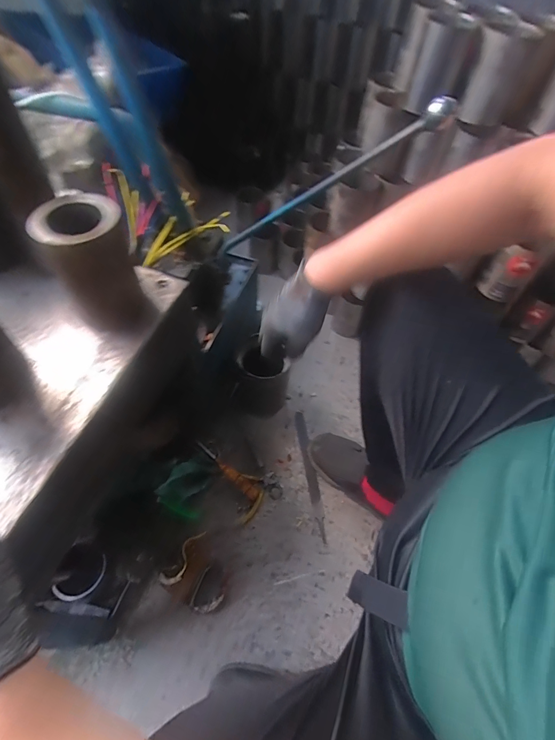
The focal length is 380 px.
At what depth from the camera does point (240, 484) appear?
31.84 inches

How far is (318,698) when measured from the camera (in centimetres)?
32.2

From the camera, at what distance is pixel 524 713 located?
8.57 inches

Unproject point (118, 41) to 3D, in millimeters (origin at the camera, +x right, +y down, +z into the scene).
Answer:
(-448, -923, 1083)

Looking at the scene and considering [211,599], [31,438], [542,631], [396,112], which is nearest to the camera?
[542,631]

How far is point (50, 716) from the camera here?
0.208 meters

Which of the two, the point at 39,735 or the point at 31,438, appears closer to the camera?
the point at 39,735

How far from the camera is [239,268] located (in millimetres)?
861

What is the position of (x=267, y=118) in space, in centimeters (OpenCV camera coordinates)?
(-3.5, -89.0, 136.1)

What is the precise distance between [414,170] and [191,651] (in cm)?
101.9

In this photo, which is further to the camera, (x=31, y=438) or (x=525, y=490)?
(x=31, y=438)

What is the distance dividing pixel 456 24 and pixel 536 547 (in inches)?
32.77

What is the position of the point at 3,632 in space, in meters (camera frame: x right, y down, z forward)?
(-0.149, 0.143, 0.210)

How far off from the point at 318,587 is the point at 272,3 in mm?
1749

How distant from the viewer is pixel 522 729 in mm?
219

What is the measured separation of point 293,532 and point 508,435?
1.703 ft

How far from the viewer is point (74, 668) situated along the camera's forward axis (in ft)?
2.101

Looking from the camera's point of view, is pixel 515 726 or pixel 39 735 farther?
pixel 515 726

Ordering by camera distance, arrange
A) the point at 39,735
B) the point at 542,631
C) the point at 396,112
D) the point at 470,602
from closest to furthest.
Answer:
1. the point at 39,735
2. the point at 542,631
3. the point at 470,602
4. the point at 396,112

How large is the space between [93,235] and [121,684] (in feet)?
2.296

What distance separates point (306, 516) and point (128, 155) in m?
0.738

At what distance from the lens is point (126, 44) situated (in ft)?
3.602

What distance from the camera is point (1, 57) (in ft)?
2.444
